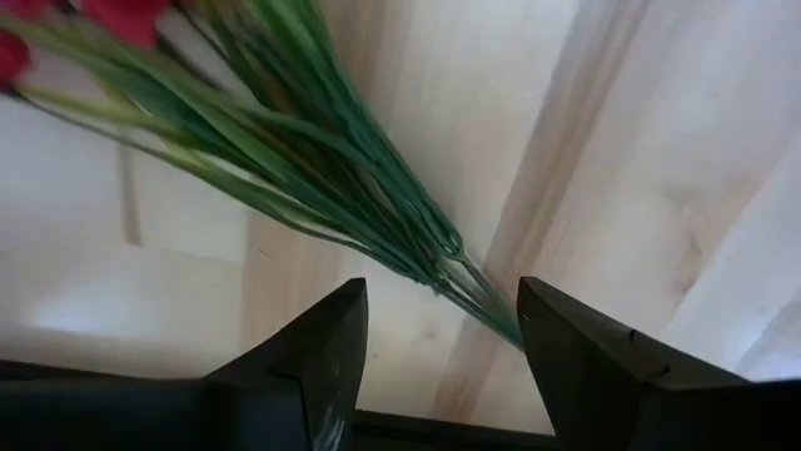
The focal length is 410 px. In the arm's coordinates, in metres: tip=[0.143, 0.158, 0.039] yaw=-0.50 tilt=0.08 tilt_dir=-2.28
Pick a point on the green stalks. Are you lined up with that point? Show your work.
Green stalks: at (376, 213)
Where the gripper would land: (439, 232)
Gap right in the picture ≈ -0.023 m
Gap up in the picture ≈ 0.008 m
Picture right, in the arm's axes = (cos(yaw), sin(yaw)) = (cos(-0.50), sin(-0.50)) = (0.878, -0.479)
Picture up, in the arm's axes = (-sin(yaw), cos(yaw)) = (0.479, 0.878)
Move = gap right × picture right + gap up × picture up = -0.023 × (0.878, -0.479) + 0.008 × (0.479, 0.878) = (-0.016, 0.018) m
Goal = tip + move = (0.143, 0.158) + (-0.016, 0.018) = (0.127, 0.176) m
Distance to move = √((-0.016)² + 0.018²) = 0.024 m
Lined up (within 0.02 m)? 0.024 ≥ 0.02, so no
